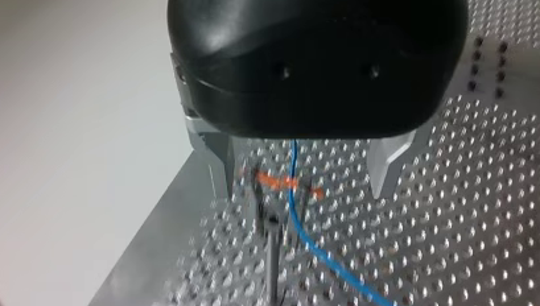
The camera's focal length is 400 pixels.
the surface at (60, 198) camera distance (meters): 0.381
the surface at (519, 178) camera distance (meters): 0.386
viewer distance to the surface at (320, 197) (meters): 0.372
